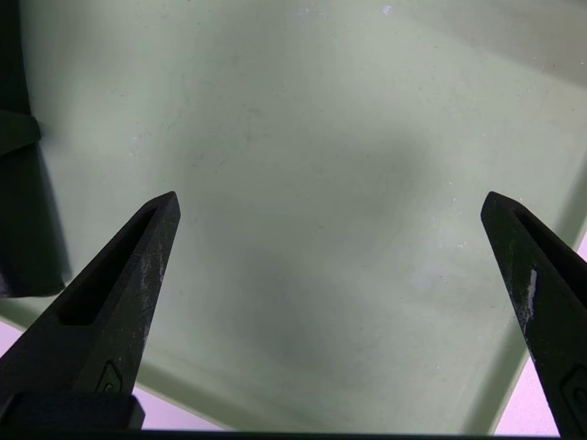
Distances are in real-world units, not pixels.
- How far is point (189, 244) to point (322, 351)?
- 8.9 centimeters
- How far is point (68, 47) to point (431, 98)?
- 19.6 centimeters
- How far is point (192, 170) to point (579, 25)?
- 20.7 centimeters
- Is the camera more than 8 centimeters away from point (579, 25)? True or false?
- true
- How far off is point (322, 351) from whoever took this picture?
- 20.4 centimeters
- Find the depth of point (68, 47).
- 21.7 centimeters
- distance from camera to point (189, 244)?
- 21.1 centimeters
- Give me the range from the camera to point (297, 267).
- 20.5 centimeters
